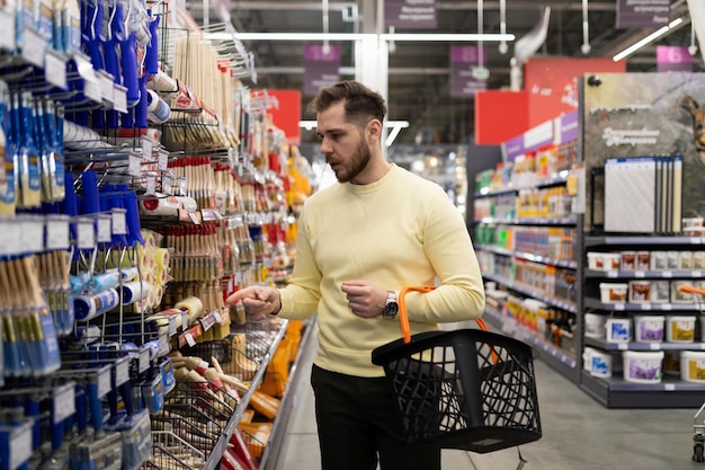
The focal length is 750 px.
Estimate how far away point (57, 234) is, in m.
1.467
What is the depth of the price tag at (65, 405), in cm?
149.1
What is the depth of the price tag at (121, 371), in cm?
183.1
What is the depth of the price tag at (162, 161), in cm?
252.5
